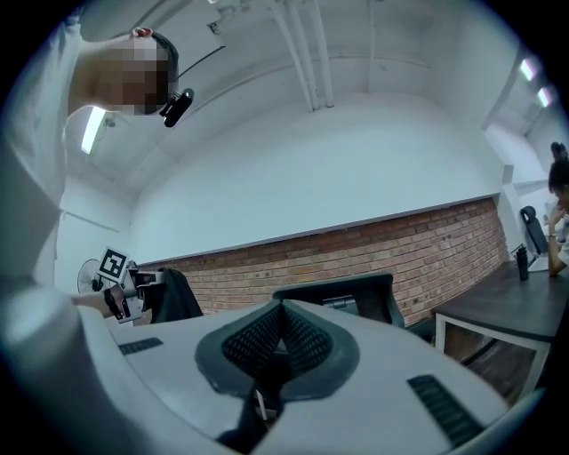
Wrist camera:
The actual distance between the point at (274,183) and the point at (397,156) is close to 1010 mm.
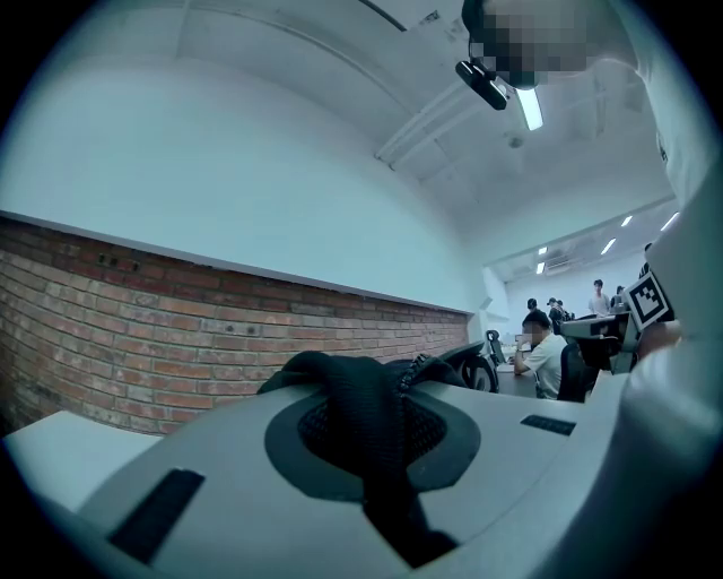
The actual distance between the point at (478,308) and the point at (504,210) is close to 1510 mm.
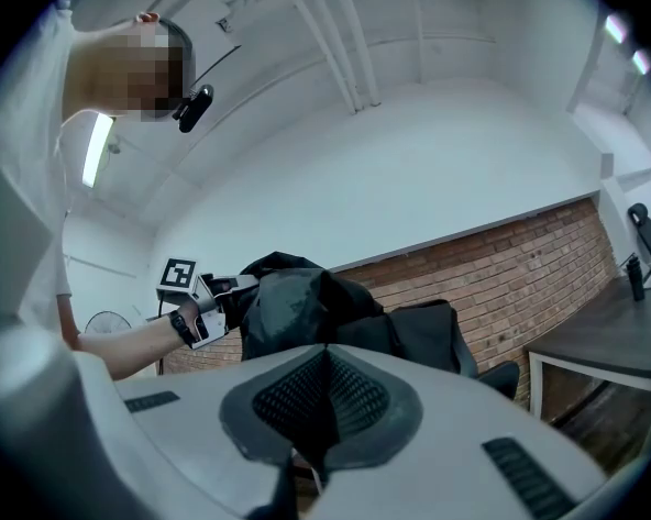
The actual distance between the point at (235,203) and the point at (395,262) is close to 1386 mm.
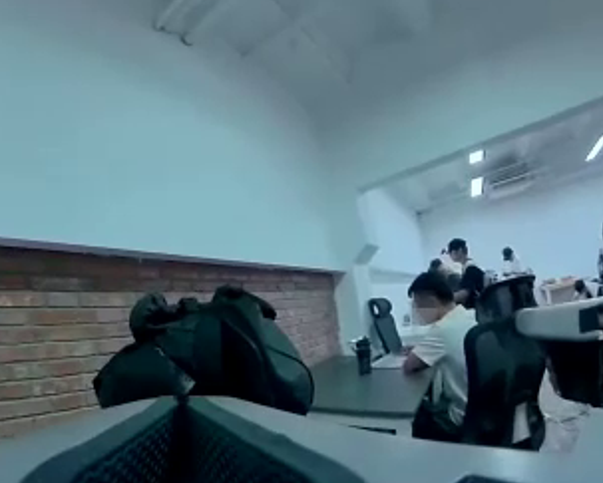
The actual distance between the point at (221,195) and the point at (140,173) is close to 478 mm.
